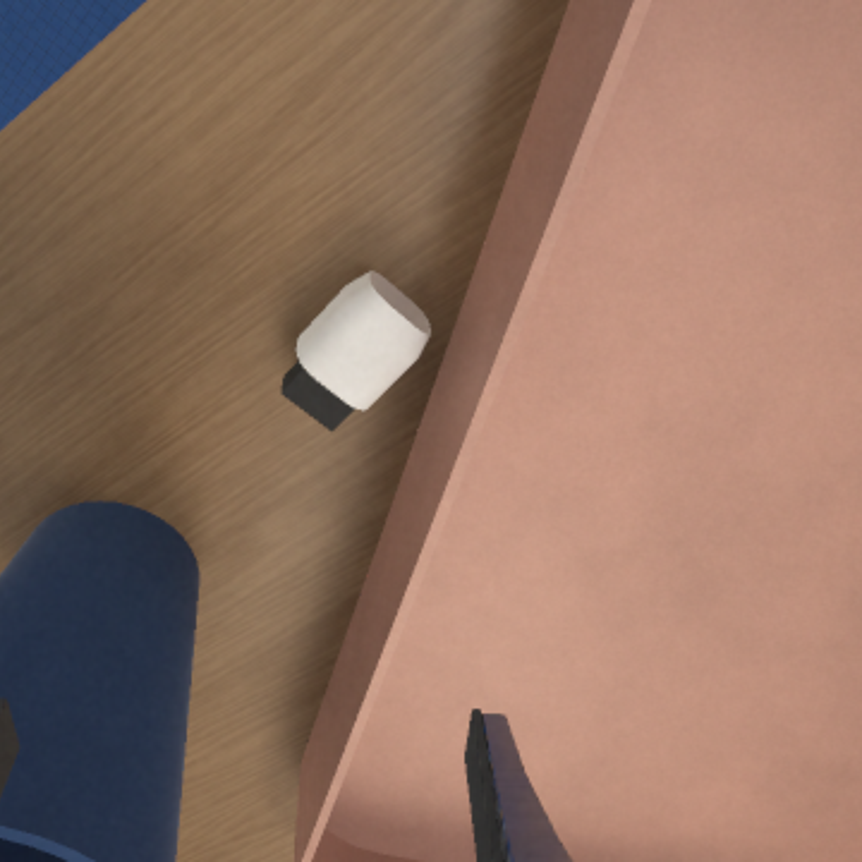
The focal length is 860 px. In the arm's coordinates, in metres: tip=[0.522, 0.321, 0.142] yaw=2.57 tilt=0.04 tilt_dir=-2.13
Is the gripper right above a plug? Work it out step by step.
Plug: at (355, 350)
Spot straight below the gripper: (300, 324)
Gap right in the image: about 0.013 m
Gap up in the image: about 0.002 m
Image right, in the arm's axes = (cos(yaw), sin(yaw)) = (cos(2.57), sin(2.57)) = (-0.841, 0.541)
Image up, in the arm's axes = (-sin(yaw), cos(yaw)) = (-0.541, -0.841)
Move = gap right * image right + gap up * image up = 0.013 * (-0.841, 0.541) + 0.002 * (-0.541, -0.841) = (-0.012, 0.005) m
New position = tip + move = (0.522, 0.321) + (-0.012, 0.005) = (0.510, 0.326) m
Distance to move = sqrt((-0.012)^2 + 0.005^2) = 0.013 m
Lined up (within 0.02 m)? 0.013 < 0.02, so yes
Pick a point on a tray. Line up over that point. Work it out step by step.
Tray: at (772, 456)
Spot straight below the gripper: (300, 324)
Gap right in the image: about 0.115 m
Gap up in the image: about -0.029 m
Image right, in the arm's axes = (cos(yaw), sin(yaw)) = (cos(2.57), sin(2.57)) = (-0.841, 0.541)
Image up, in the arm's axes = (-sin(yaw), cos(yaw)) = (-0.541, -0.841)
Move = gap right * image right + gap up * image up = 0.115 * (-0.841, 0.541) + (-0.029) * (-0.541, -0.841) = (-0.081, 0.087) m
New position = tip + move = (0.522, 0.321) + (-0.081, 0.087) = (0.441, 0.408) m
Distance to move = sqrt((-0.081)^2 + 0.087^2) = 0.119 m
Lined up before moving (within 0.02 m)? 0.119 >= 0.02, so no
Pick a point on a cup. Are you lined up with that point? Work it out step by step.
Cup: at (70, 693)
Spot straight below the gripper: (300, 324)
Gap right in the image: about -0.038 m
Gap up in the image: about -0.046 m
Image right, in the arm's axes = (cos(yaw), sin(yaw)) = (cos(2.57), sin(2.57)) = (-0.841, 0.541)
Image up, in the arm's axes = (-sin(yaw), cos(yaw)) = (-0.541, -0.841)
Move = gap right * image right + gap up * image up = -0.038 * (-0.841, 0.541) + (-0.046) * (-0.541, -0.841) = (0.057, 0.018) m
New position = tip + move = (0.522, 0.321) + (0.057, 0.018) = (0.579, 0.339) m
Distance to move = sqrt(0.057^2 + 0.018^2) = 0.060 m
Lined up (within 0.02 m)? 0.060 >= 0.02, so no
